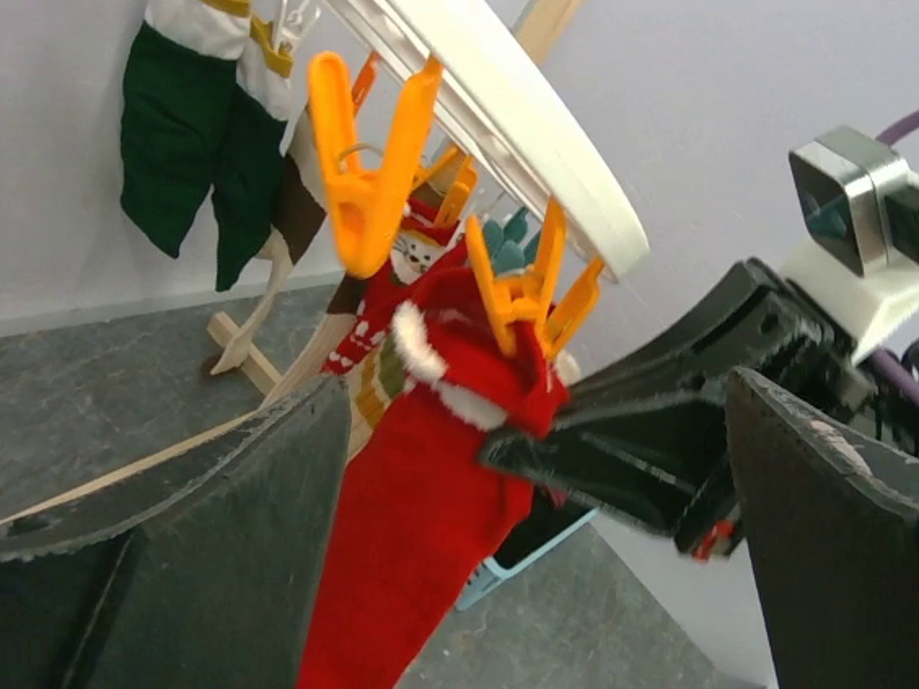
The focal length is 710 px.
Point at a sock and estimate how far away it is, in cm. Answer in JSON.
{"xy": [191, 38], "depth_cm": 50.3}
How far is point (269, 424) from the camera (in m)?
0.112
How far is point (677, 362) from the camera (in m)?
0.258
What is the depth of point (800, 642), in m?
0.107
